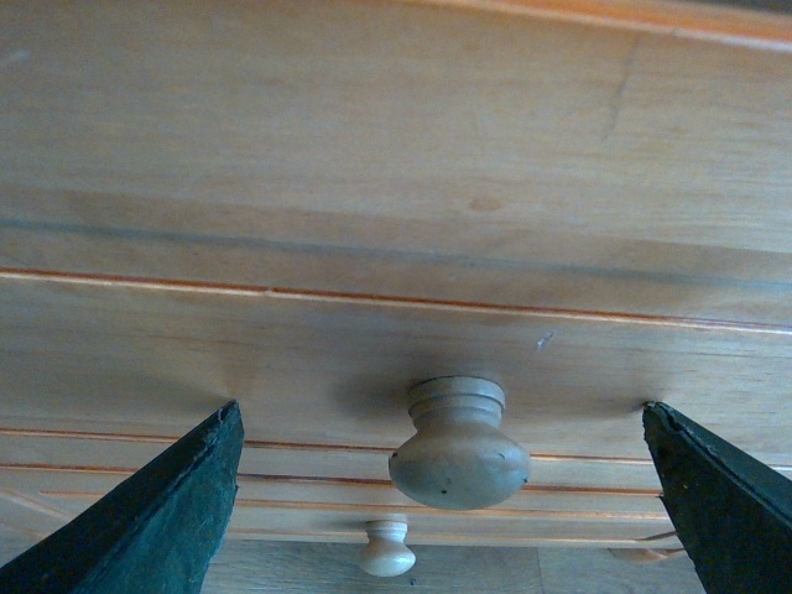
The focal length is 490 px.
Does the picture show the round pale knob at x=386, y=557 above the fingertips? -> no
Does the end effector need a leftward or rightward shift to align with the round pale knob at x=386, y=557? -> left
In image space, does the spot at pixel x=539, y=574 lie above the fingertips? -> no
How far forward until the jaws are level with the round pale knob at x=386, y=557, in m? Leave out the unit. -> 0.058
